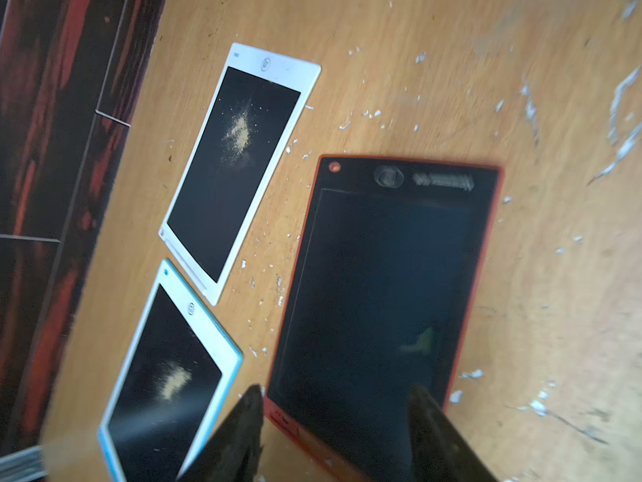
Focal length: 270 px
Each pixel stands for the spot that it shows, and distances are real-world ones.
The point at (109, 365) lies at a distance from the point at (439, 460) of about 49cm.
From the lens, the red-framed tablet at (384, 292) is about 19cm away.
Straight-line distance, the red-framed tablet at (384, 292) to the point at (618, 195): 13cm.
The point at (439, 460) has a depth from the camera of 7cm.
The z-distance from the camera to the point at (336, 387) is 20cm.
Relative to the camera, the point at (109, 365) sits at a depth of 40cm.
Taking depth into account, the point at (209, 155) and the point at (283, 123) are 11cm apart.
